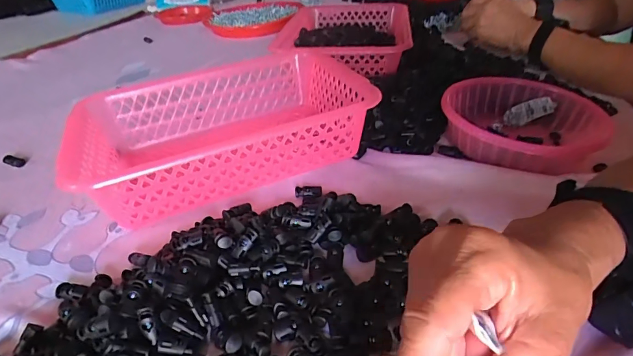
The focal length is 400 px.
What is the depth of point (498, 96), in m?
0.43
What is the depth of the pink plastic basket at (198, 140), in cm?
46.4
